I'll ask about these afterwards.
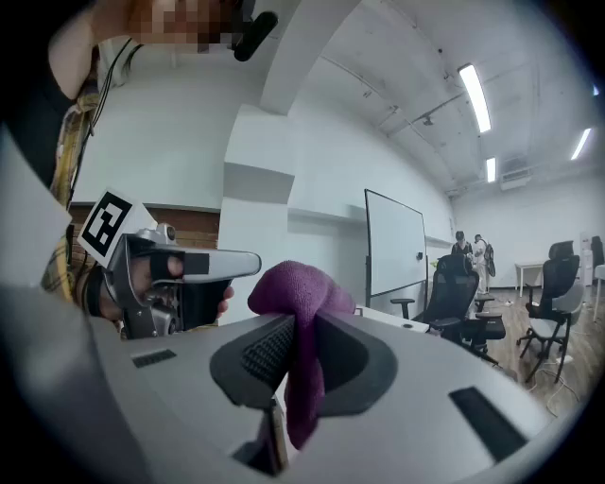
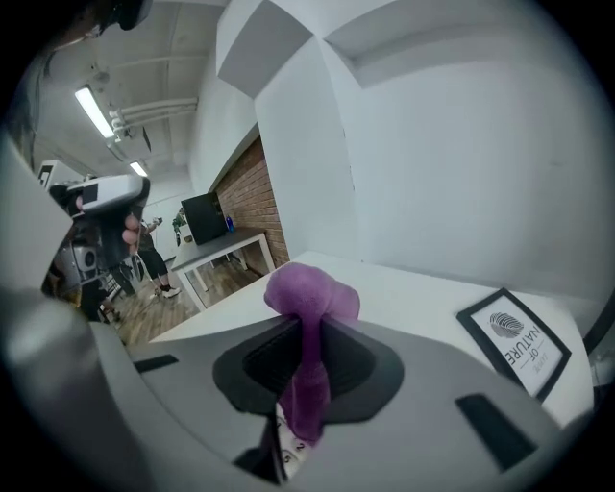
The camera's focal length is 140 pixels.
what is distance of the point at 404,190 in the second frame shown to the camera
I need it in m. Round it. 0.3
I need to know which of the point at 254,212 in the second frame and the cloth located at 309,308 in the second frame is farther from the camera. point at 254,212 in the second frame
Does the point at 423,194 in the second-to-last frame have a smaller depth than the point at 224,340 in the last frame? no
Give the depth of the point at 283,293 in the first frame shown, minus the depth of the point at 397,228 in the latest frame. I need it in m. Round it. -0.2
